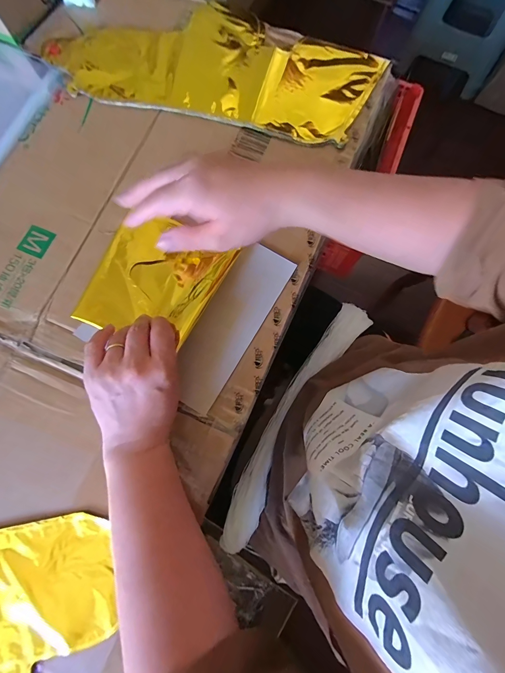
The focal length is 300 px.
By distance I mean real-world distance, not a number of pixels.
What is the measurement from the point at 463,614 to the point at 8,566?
14.28 inches

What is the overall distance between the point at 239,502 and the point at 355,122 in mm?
540

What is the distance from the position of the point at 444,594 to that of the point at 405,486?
0.060 meters

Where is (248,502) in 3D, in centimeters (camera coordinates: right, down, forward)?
(-0.5, 24.2, 44.1)

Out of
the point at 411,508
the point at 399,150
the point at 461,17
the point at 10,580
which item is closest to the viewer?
the point at 411,508

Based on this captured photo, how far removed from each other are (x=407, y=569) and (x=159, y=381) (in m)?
0.204

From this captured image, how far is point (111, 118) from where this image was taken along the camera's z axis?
0.377m

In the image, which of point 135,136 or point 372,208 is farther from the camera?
point 135,136

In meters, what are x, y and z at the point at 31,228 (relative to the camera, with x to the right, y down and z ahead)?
(-0.253, -0.124, 0.348)

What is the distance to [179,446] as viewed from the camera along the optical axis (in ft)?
1.012

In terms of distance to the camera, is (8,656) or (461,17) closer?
(8,656)

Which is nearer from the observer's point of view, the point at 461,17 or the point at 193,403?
the point at 193,403

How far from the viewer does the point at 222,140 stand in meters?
0.374

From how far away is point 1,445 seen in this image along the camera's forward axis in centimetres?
29.9

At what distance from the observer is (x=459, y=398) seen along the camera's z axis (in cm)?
20.8

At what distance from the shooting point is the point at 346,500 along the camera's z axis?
23.2 cm

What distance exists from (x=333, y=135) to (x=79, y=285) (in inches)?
13.90

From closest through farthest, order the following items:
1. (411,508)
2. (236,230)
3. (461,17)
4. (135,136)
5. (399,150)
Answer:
(411,508)
(236,230)
(135,136)
(399,150)
(461,17)

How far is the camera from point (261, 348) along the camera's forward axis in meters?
0.328

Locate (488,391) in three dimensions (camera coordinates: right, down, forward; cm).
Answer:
(15.2, 3.5, 19.6)

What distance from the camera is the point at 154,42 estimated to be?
15.62 inches

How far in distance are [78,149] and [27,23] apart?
0.690 feet

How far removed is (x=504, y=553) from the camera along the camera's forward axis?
0.155m
